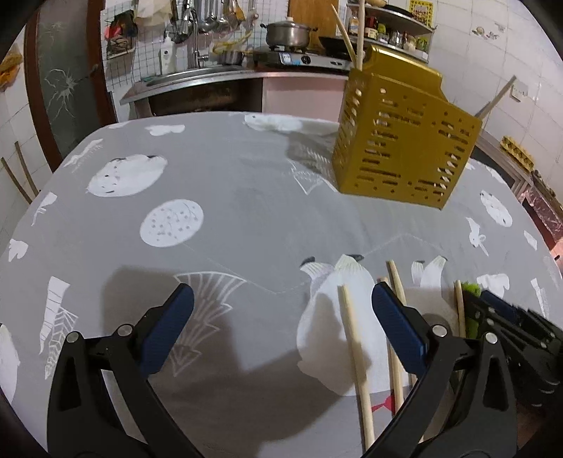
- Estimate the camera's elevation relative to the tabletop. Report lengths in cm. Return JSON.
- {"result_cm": 13.9}
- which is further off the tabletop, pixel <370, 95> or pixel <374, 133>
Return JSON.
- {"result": "pixel <370, 95>"}
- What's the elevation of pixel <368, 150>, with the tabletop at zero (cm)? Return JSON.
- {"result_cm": 5.0}
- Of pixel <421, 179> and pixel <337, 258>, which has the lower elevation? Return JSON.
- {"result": "pixel <337, 258>"}
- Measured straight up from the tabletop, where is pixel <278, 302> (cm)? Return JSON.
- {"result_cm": 0.0}
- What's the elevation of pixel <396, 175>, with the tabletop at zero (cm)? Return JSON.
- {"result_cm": 3.1}
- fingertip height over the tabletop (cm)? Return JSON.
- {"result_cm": 1.9}
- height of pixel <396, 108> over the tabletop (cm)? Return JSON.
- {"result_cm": 10.0}
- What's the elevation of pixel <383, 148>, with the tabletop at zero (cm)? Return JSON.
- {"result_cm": 5.8}
